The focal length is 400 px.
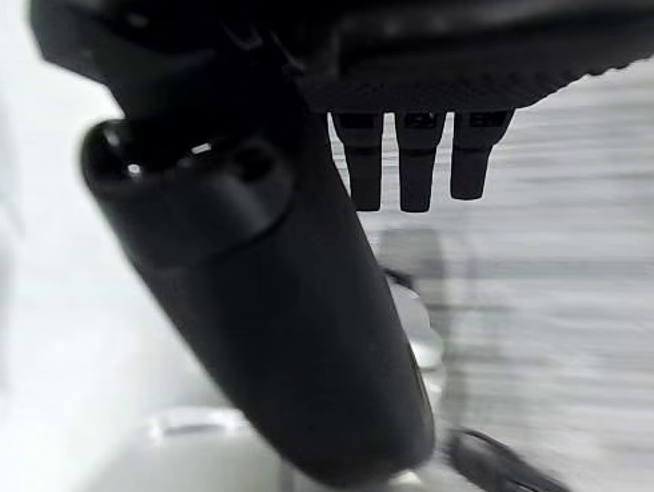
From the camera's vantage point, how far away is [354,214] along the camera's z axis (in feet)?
0.241

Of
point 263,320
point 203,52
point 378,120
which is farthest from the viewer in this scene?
point 378,120

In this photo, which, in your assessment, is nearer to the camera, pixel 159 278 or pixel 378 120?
pixel 159 278

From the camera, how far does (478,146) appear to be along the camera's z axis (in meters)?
0.140

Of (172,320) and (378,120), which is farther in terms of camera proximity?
(378,120)

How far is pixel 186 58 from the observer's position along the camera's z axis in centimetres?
4.4

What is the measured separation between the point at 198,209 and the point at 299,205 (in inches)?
0.51

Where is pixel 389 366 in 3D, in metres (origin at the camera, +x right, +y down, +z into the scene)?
(0.014, 0.026, 0.086)

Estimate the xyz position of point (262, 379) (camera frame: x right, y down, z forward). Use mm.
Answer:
(-11, 23, 71)

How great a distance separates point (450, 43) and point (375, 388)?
0.212 ft

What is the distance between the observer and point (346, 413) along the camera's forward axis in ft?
0.269

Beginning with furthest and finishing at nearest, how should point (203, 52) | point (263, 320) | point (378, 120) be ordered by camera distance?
point (378, 120) > point (263, 320) > point (203, 52)

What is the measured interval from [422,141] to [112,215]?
130 mm

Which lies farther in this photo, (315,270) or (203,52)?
(315,270)

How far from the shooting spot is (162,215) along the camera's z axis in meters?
0.049

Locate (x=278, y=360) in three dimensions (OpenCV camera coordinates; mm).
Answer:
(-8, 20, 70)

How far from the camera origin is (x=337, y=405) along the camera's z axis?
0.080 m

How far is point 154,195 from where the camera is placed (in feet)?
0.154

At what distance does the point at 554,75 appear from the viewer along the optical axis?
0.064 m

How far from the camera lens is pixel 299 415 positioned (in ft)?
0.254

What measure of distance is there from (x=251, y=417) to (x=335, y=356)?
0.062ft
